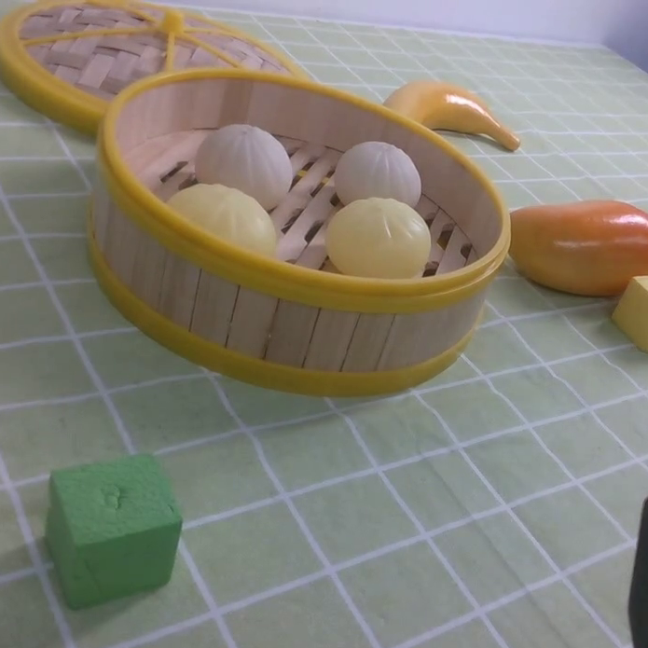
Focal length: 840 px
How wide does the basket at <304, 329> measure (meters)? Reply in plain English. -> It measures about 0.197 meters.
